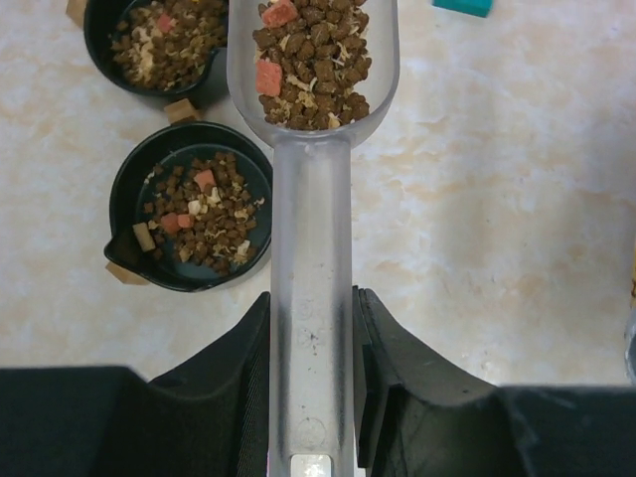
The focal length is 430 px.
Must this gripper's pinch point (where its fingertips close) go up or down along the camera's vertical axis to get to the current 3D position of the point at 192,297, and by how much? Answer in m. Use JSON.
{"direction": "down", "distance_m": 0.031}

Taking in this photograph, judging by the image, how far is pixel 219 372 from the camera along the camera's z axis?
3.08 inches

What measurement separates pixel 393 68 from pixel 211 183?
8.53 inches

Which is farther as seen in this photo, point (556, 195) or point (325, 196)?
point (556, 195)

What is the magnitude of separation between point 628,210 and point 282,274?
1.164 feet

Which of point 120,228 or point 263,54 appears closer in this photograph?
point 263,54

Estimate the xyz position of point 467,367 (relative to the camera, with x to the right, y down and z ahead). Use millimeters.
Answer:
(121, 104, 346)

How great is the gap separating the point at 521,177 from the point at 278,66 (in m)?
0.284

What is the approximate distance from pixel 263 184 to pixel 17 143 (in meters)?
0.238

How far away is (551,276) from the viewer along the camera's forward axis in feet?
1.152

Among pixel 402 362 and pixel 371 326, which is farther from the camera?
pixel 371 326

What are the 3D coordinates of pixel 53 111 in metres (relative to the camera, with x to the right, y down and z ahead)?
(-0.242, -0.116, 0.388)

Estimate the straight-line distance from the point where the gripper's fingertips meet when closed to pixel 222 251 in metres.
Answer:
0.201

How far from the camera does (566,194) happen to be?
358 millimetres

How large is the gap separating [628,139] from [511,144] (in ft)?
0.325

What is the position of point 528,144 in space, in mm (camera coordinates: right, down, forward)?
(179, -80, 365)

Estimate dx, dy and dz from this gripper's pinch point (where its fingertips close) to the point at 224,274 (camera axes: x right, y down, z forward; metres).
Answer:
(-0.073, 0.009, 0.187)

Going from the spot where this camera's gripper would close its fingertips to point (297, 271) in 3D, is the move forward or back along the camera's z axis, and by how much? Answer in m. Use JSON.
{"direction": "back", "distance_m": 0.024}

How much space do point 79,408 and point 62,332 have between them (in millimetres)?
393

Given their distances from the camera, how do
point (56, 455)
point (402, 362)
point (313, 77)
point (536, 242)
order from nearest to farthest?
point (56, 455)
point (402, 362)
point (313, 77)
point (536, 242)

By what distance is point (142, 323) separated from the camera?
0.362 m

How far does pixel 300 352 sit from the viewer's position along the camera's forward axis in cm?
12.1

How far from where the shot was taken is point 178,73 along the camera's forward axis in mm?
351

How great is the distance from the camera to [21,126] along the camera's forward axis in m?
0.388

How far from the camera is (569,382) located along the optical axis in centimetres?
34.1

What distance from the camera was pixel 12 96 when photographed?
0.392 meters

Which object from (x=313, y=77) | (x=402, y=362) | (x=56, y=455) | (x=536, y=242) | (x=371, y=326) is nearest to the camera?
(x=56, y=455)
